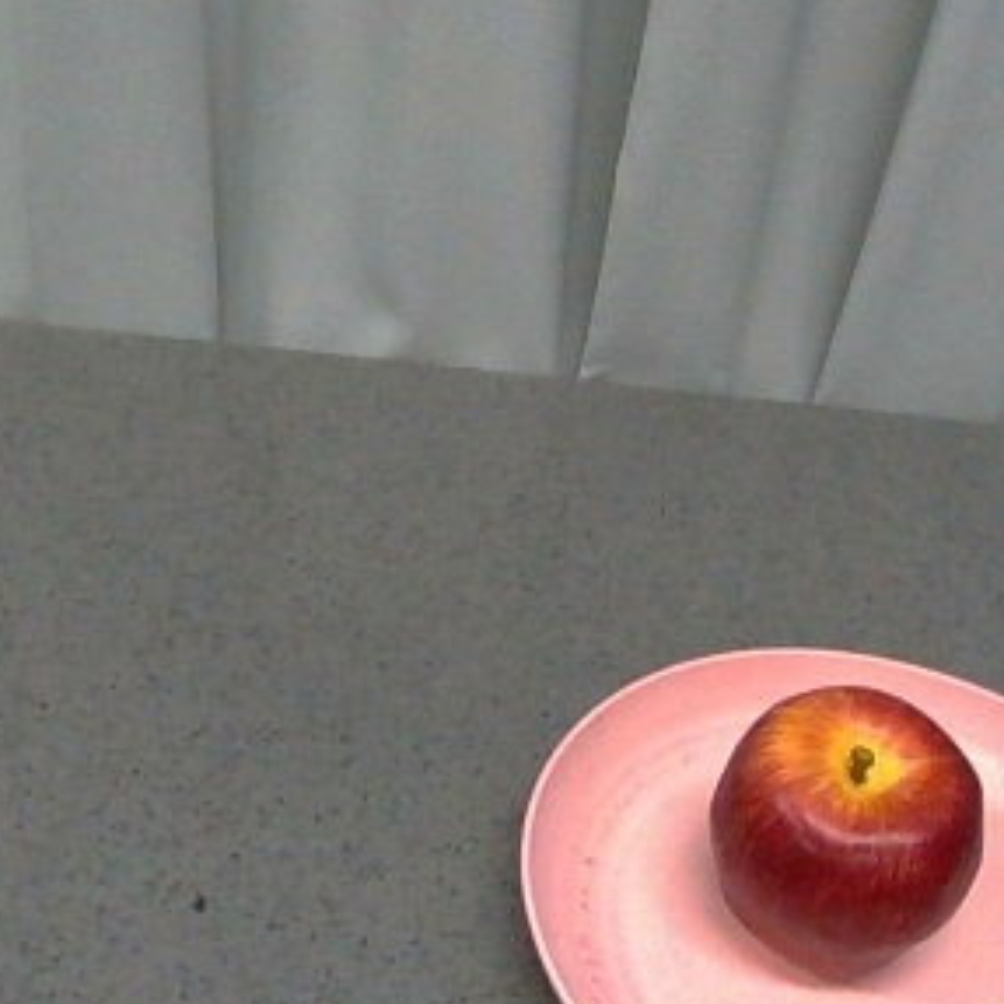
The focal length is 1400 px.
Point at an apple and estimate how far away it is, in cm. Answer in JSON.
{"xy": [848, 806], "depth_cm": 39.7}
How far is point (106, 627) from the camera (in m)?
0.561
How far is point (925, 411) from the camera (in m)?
0.748
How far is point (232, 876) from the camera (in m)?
0.457
